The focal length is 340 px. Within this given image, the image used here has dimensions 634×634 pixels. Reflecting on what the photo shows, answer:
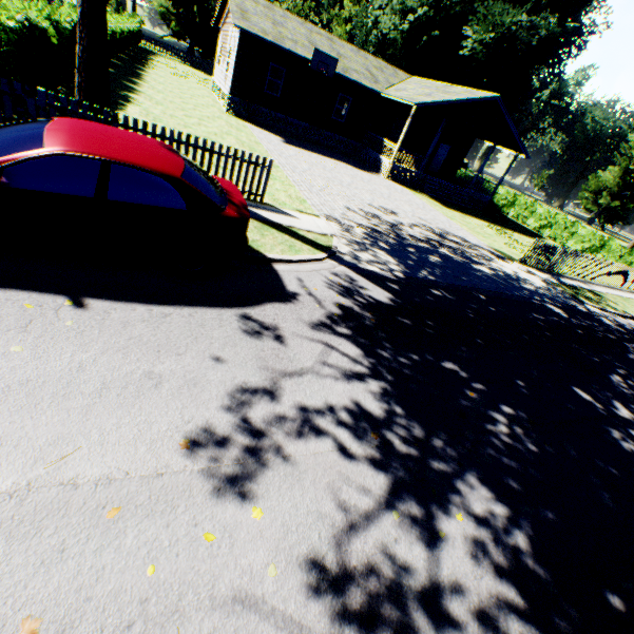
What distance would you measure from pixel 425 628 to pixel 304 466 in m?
1.65

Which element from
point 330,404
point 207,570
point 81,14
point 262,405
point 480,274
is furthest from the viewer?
point 480,274

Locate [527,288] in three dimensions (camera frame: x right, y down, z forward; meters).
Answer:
(7.85, -1.05, 12.52)

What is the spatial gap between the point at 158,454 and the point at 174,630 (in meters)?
1.35

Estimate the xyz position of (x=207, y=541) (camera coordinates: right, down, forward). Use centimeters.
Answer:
(-90, 185, 277)

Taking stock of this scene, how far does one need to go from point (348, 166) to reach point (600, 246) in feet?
62.8

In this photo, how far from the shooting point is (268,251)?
7.36 m

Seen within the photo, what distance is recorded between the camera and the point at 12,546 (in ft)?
7.74

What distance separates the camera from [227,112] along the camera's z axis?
22.2 meters

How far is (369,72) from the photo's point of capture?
80.3ft

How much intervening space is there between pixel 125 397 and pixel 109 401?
15 cm

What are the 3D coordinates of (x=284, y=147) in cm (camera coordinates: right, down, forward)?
(-188, -970, 1939)

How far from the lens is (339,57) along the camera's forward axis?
917 inches

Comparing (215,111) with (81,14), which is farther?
(215,111)

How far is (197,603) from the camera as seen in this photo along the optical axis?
8.00 ft

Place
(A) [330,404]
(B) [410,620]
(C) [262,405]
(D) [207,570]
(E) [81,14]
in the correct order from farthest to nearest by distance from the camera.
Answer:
(E) [81,14]
(A) [330,404]
(C) [262,405]
(B) [410,620]
(D) [207,570]

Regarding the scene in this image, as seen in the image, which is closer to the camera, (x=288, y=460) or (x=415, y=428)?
(x=288, y=460)

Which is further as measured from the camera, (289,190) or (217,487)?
(289,190)

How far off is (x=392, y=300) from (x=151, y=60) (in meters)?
39.6

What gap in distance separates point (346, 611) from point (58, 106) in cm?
1008

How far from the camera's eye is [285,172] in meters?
14.4

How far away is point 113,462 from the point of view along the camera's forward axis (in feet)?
9.88

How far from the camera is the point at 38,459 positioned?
9.32ft
